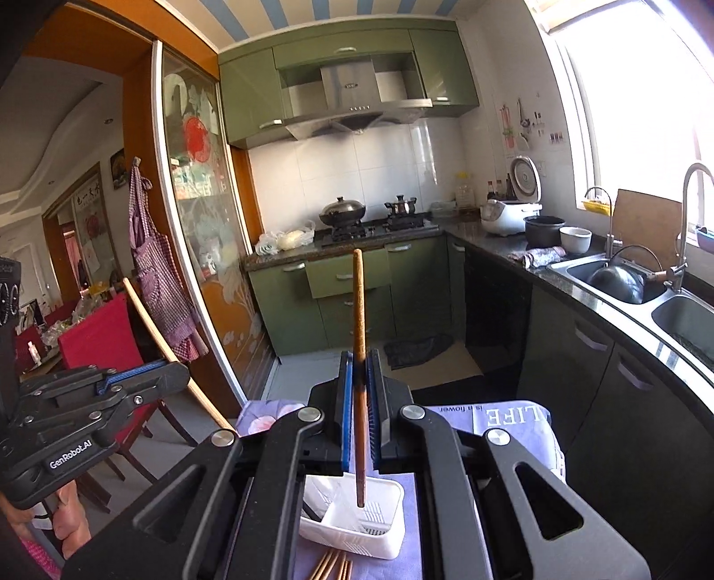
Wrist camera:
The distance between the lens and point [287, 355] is 194 cm.
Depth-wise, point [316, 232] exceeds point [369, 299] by 34 cm.
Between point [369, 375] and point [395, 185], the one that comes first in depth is point [369, 375].
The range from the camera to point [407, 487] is 34 cm.
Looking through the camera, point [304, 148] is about 189 cm away.
